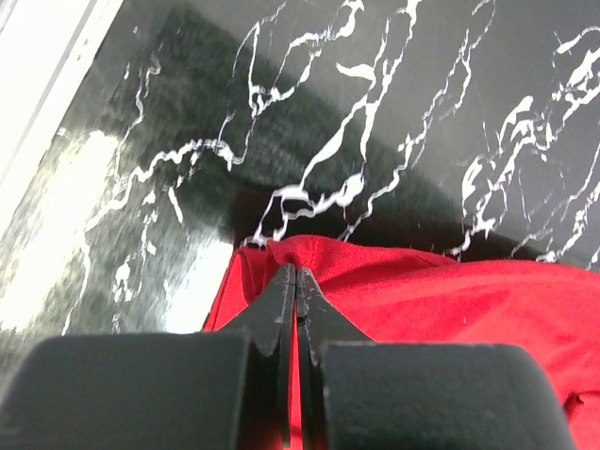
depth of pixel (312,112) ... 20 centimetres
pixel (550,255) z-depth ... 29 centimetres
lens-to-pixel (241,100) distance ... 18 centimetres
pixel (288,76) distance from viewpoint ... 19 centimetres
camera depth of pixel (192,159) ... 18 centimetres
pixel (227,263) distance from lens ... 20 centimetres
